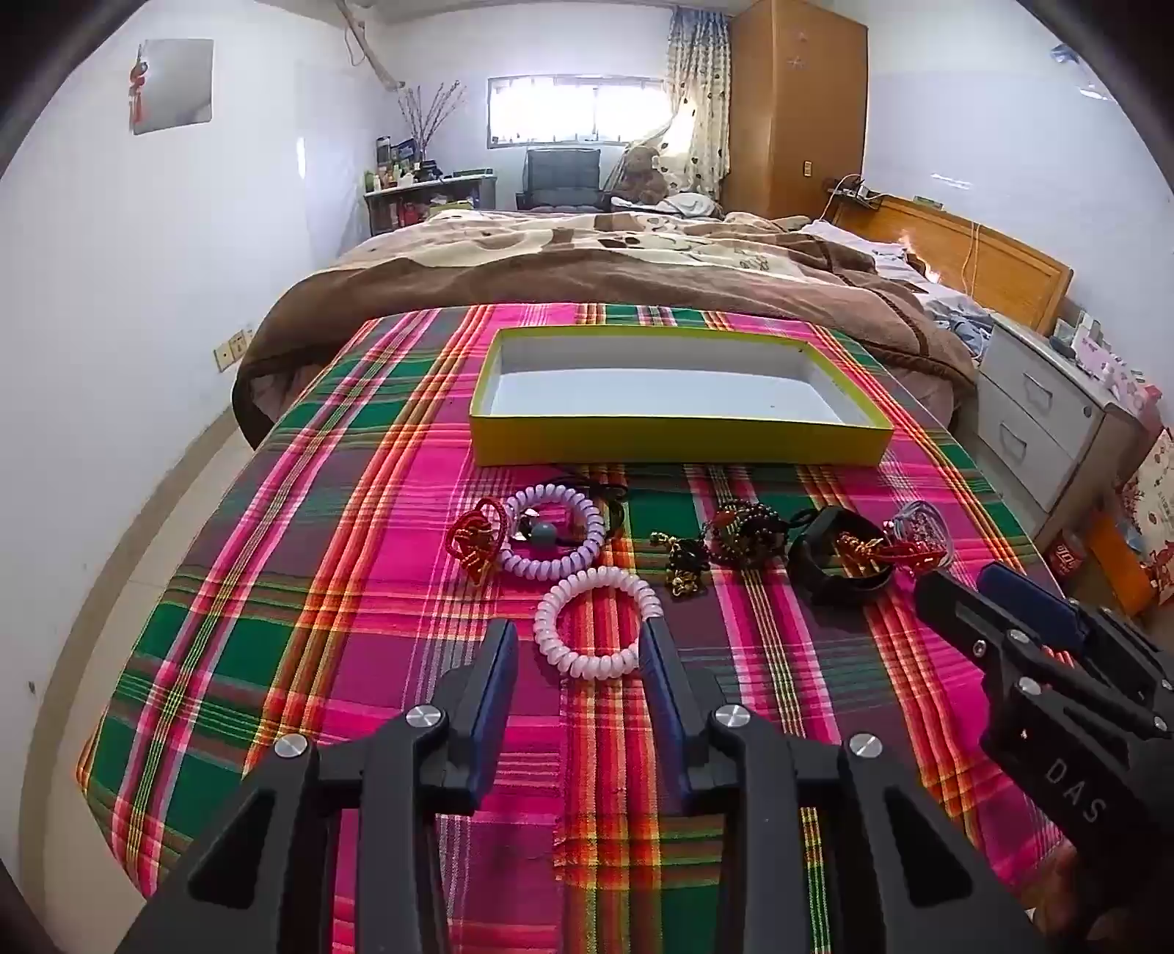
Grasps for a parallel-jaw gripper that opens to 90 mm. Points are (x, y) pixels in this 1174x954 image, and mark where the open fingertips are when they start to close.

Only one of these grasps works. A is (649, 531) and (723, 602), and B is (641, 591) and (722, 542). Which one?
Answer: A

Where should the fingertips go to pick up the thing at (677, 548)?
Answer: [[660, 538], [717, 589]]

